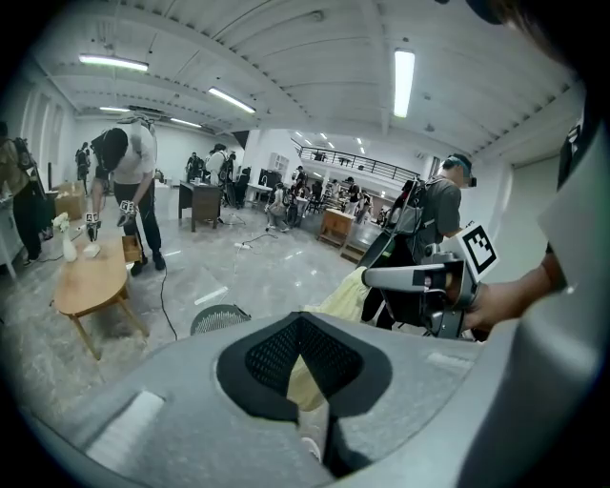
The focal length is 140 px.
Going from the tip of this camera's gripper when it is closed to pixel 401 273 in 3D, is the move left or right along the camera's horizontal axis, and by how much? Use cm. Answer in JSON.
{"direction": "right", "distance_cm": 11.5}

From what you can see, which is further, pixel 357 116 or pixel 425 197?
pixel 357 116

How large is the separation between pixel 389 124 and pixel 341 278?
3260mm

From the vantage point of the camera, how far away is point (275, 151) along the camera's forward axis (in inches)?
177.07

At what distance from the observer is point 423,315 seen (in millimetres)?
159

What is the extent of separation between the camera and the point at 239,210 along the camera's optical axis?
3904 millimetres

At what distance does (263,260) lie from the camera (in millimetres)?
1946

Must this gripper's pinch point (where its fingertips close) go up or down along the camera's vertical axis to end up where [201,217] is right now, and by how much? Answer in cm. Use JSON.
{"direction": "up", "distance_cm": 45.2}

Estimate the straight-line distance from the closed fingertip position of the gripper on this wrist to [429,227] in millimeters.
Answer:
1118

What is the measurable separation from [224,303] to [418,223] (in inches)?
66.17

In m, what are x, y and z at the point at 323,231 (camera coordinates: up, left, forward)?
(0.249, -0.484, 3.321)

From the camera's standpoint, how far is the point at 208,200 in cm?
207.2

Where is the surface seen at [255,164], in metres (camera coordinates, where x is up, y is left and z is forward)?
(2.533, 1.532, 4.249)

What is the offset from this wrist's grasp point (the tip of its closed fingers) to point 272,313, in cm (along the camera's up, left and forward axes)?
(-58.8, 28.3, 108.7)

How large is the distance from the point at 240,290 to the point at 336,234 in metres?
2.488

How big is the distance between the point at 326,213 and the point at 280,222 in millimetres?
1108

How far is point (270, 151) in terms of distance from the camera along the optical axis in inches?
174.65

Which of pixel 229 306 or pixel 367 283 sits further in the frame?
pixel 229 306

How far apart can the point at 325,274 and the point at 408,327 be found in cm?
128.3

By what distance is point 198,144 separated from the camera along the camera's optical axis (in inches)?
164.81

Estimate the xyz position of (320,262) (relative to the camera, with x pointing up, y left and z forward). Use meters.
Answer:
(-0.346, -0.296, 2.349)

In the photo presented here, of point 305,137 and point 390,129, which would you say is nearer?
point 390,129

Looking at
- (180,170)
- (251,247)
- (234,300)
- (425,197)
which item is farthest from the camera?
(180,170)

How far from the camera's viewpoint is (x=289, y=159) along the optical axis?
493.0 cm

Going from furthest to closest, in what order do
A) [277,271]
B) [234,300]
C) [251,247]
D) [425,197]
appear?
[251,247] > [277,271] > [234,300] > [425,197]

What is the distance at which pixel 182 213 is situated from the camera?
104.13 inches

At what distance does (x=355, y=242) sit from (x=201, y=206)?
3.227 m
